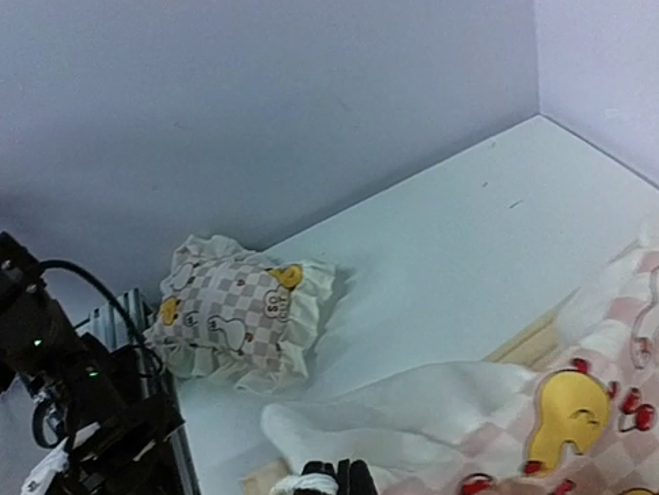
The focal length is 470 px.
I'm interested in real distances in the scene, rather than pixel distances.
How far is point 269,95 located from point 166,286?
302mm

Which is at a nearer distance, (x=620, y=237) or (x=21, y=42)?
(x=21, y=42)

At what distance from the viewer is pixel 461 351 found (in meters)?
0.48

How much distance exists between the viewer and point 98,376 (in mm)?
286

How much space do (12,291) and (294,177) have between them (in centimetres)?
46.6

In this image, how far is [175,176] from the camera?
23.06 inches

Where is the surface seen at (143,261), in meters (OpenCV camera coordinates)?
(-0.269, 0.021, 0.641)

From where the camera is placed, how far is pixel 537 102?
74.6 cm

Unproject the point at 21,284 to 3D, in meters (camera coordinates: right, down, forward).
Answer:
(-0.179, 0.022, 0.230)

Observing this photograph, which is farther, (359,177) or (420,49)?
(359,177)

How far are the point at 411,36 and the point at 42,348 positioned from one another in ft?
1.88

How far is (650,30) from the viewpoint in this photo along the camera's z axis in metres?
0.45

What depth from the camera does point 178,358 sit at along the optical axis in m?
0.57

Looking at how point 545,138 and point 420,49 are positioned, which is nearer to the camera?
point 420,49

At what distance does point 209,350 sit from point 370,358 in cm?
19.3

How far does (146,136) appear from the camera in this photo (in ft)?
1.77

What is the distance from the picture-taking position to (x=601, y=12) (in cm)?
51.3

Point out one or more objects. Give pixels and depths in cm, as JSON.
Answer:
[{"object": "small pillow", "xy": [237, 310], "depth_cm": 53.3}]
